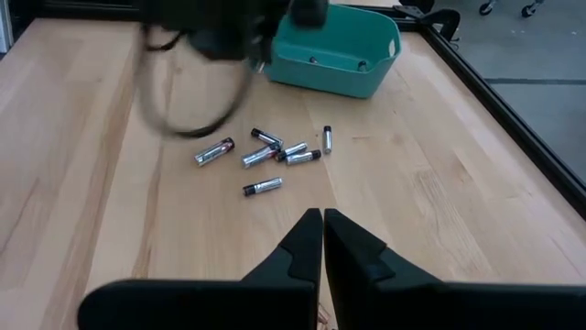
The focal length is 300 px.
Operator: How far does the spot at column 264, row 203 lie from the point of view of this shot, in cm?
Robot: 31.5
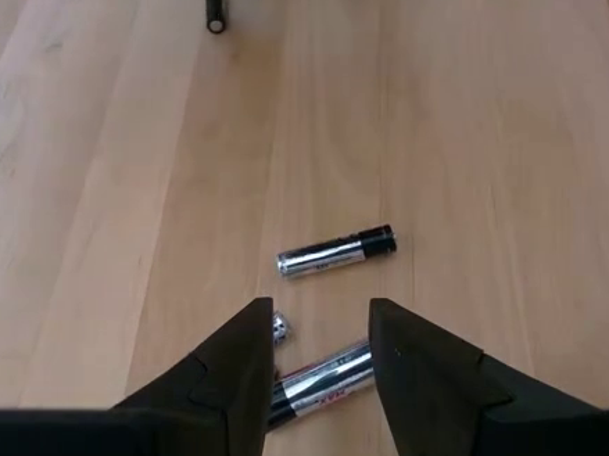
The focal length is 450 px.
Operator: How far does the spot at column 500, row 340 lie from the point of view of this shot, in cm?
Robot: 14.3
